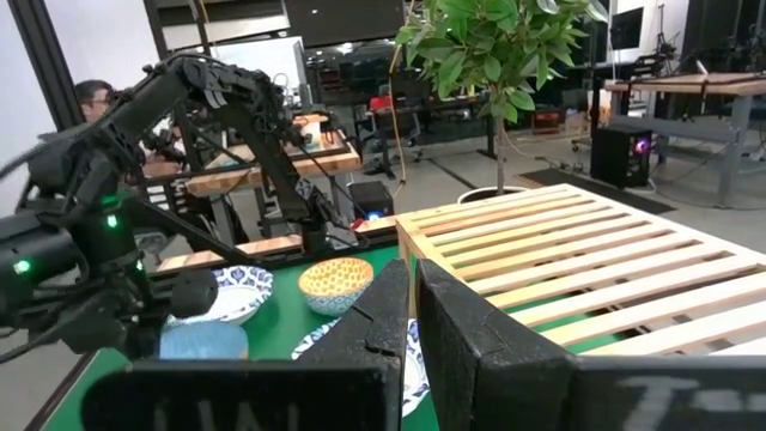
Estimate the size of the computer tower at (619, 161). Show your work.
Real size: about 50.5 cm
Opposite edges: (617, 187), (623, 126)
Size in pixels = sqrt((623 - 617)^2 + (187 - 126)^2) = 61 px
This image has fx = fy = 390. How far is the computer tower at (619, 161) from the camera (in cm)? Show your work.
Distance = focal length * real size / size in pixels = 390 * 50.5 / 61 = 322.9 cm
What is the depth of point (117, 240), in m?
0.396
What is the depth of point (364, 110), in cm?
447.9
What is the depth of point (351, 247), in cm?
81.1
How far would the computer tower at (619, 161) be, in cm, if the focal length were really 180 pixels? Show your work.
Distance = focal length * real size / size in pixels = 180 * 50.5 / 61 = 149.0 cm
